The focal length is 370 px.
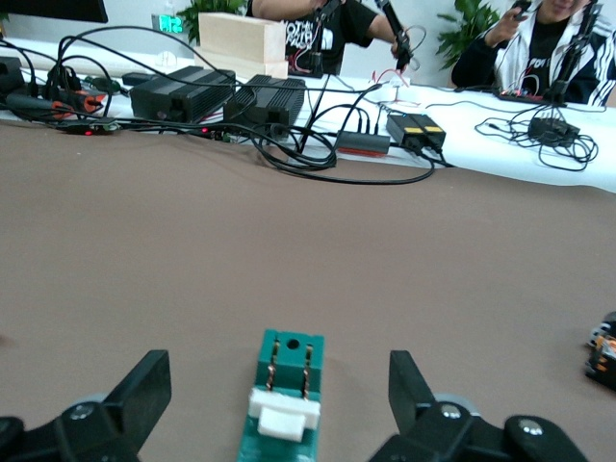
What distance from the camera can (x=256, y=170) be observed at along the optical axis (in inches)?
21.81

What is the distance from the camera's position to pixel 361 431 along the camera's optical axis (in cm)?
24.6

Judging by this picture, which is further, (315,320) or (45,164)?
(45,164)

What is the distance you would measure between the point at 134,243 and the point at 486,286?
36.9 cm

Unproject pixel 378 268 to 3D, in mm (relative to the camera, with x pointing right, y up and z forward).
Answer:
(71, -34, 390)

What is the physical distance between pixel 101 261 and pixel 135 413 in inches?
11.32

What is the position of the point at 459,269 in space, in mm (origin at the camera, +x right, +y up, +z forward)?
(159, -37, 398)

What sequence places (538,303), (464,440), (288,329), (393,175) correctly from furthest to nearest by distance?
(393,175) → (538,303) → (288,329) → (464,440)

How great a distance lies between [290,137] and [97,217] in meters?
0.341

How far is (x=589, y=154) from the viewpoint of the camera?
727 mm

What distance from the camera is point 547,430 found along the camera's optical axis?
3.76 inches

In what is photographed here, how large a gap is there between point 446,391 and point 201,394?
0.178 meters

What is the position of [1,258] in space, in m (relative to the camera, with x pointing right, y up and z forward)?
(-0.297, -0.022, 0.356)

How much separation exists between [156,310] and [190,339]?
0.151ft

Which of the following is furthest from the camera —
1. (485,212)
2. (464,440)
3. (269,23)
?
(269,23)

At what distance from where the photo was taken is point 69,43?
0.673 meters

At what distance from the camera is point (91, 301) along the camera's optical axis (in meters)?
0.320

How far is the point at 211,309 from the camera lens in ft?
1.063

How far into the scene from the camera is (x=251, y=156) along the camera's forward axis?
595mm

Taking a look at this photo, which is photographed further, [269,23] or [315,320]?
[269,23]

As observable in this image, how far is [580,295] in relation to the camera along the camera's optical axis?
0.380m

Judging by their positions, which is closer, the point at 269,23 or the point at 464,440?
the point at 464,440

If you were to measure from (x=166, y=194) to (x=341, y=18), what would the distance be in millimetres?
1342
